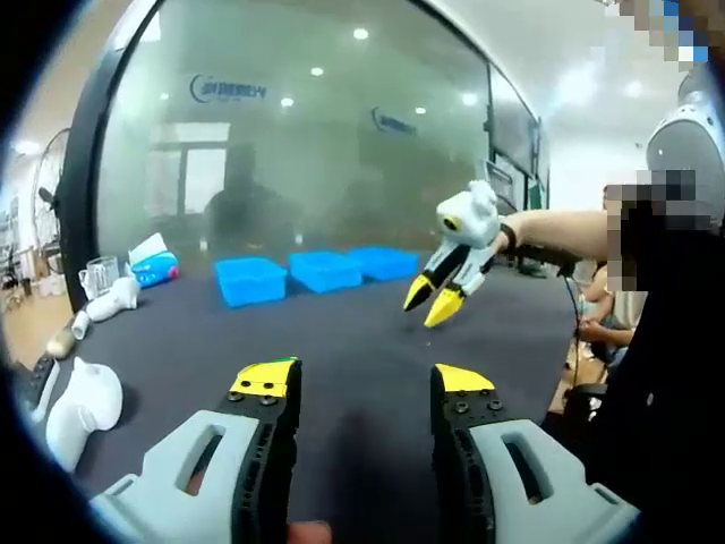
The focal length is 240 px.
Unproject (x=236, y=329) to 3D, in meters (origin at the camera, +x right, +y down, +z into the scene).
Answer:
(-0.211, 0.098, 0.328)

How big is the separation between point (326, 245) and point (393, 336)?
48.5cm

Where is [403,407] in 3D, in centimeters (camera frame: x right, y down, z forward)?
(3.1, 12.9, 19.2)

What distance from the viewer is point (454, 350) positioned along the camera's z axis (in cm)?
29.3

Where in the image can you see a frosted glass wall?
(317,147)

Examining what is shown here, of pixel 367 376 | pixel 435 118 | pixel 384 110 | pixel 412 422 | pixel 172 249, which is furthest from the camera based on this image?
pixel 435 118

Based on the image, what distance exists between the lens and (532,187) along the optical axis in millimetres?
1210

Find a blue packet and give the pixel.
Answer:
[153,269]

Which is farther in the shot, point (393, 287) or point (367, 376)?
point (393, 287)

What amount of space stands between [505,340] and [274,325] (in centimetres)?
36.0

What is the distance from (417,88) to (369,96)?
0.986 feet

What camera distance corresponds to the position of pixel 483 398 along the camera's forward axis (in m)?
0.073

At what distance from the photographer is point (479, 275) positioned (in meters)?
0.304

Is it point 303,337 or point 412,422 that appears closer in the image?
point 412,422

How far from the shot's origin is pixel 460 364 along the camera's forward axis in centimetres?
25.9

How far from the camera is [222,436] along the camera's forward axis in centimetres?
5.2

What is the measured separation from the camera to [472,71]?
110.6cm

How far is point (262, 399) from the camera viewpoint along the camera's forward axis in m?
0.071

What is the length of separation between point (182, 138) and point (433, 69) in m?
1.180
